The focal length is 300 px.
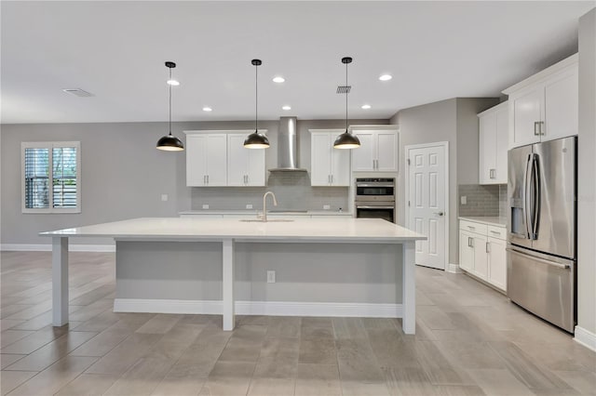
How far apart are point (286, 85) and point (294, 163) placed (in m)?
1.91

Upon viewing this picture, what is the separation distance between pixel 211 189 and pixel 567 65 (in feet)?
18.1

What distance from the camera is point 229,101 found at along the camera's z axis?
4.88 meters

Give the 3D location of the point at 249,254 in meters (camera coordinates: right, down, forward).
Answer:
(-0.49, 0.56, 3.04)

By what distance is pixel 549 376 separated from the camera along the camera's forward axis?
2018 mm

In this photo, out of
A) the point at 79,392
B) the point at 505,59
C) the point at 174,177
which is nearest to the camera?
the point at 79,392

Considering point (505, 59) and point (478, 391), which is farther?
point (505, 59)

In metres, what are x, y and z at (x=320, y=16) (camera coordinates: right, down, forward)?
(0.19, -1.53, 2.55)

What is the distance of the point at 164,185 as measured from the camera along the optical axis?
6.26 m

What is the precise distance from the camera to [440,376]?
6.60 feet

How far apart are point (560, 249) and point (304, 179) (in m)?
4.16

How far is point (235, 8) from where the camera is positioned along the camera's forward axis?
2.45m

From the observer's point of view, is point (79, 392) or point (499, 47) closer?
point (79, 392)

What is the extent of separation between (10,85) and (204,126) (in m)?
2.87

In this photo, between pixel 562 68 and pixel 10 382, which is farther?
pixel 562 68

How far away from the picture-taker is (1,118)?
6.01m

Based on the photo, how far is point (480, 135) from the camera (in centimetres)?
462

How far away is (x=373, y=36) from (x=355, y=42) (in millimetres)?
188

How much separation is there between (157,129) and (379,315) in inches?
219

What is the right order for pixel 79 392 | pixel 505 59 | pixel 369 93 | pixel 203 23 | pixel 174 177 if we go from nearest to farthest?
pixel 79 392 → pixel 203 23 → pixel 505 59 → pixel 369 93 → pixel 174 177

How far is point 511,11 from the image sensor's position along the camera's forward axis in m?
2.48

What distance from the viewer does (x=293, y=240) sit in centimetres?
253

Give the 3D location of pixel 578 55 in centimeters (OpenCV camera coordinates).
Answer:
(232, -118, 251)
